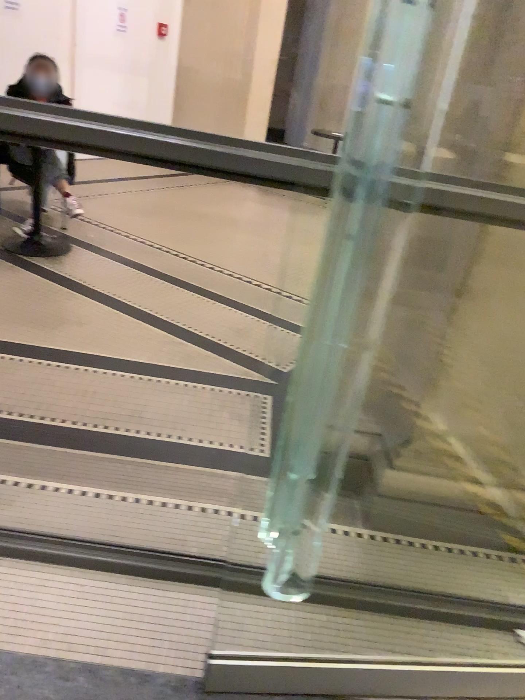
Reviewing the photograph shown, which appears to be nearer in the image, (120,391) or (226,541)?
(120,391)

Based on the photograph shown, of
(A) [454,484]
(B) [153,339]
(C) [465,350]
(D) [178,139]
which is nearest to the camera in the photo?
(D) [178,139]

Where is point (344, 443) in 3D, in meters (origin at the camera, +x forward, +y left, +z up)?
(1.07, -0.15, -0.18)

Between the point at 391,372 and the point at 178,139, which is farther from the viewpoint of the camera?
the point at 391,372

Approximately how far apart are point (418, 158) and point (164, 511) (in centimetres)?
129

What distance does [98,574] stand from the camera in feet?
5.17

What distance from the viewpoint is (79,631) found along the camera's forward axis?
4.64 ft

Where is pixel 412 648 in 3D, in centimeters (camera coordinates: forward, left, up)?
(151, -39, -80)

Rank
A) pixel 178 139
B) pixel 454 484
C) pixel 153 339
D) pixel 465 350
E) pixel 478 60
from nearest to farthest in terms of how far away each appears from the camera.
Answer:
pixel 178 139
pixel 153 339
pixel 478 60
pixel 465 350
pixel 454 484

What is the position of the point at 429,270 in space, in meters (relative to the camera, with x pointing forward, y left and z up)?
(1.84, -0.53, 0.23)

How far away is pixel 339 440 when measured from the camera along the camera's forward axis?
1.05 m

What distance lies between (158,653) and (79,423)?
0.59 metres

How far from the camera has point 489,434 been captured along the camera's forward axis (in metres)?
1.87

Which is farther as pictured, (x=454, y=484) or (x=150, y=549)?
(x=454, y=484)

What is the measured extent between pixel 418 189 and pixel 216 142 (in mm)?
408

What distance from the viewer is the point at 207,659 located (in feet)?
4.27

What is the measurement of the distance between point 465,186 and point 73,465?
1399mm

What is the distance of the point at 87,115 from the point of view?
1.16m

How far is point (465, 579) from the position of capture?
1.81 metres

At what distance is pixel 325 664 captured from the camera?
1335mm

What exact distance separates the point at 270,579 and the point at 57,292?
81 centimetres

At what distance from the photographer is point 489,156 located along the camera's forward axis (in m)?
1.64

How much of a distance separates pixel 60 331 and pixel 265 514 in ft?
2.11
